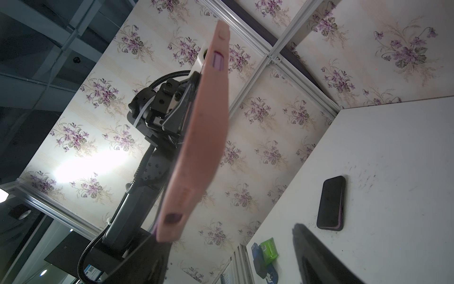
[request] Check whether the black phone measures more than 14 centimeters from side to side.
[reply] no
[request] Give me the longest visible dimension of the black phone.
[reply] 14.8 centimeters
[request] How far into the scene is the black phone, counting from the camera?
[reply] 43.1 centimeters
